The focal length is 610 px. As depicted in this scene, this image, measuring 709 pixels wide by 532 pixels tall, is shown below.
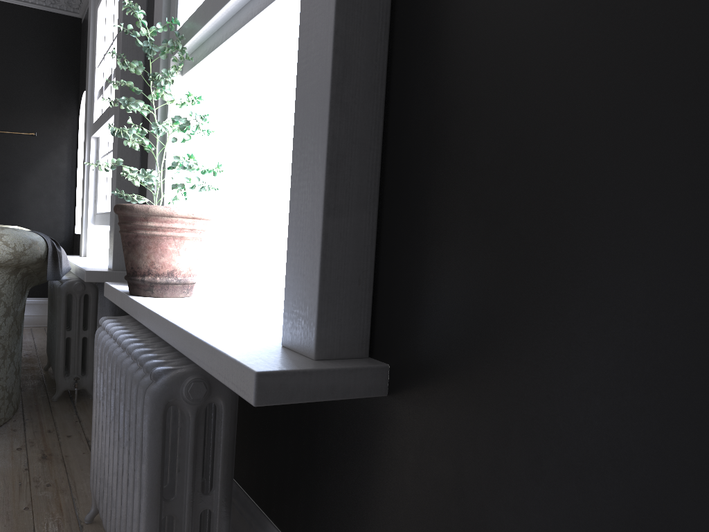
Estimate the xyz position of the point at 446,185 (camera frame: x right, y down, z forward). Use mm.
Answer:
(171, -172, 1136)

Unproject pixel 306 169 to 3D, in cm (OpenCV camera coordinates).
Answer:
(-11, -24, 134)

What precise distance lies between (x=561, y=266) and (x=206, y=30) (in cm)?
180

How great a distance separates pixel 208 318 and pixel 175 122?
94cm

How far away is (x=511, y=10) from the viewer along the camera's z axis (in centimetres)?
100

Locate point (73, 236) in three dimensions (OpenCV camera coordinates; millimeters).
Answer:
(-3255, -483, 7116)

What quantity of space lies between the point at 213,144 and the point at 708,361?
8.16ft

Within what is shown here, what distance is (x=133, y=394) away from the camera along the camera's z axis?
66.7 inches

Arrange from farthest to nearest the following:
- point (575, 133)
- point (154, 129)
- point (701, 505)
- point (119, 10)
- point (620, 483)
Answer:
point (119, 10), point (154, 129), point (575, 133), point (620, 483), point (701, 505)

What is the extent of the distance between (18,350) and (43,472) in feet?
3.61

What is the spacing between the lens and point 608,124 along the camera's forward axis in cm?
83

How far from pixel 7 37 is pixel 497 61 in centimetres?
724

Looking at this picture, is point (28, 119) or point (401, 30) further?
point (28, 119)

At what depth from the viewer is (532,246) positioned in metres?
0.95

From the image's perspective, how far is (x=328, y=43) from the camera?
1264 mm

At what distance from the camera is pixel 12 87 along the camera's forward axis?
670 centimetres

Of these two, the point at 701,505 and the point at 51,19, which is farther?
the point at 51,19

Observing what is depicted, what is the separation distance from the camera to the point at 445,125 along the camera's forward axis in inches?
45.0

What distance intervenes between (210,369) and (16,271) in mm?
2621

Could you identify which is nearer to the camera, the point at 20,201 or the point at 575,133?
the point at 575,133

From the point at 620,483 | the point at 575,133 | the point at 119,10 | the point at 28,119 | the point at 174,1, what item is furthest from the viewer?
the point at 28,119

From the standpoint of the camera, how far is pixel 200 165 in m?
2.82

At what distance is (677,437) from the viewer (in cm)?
74
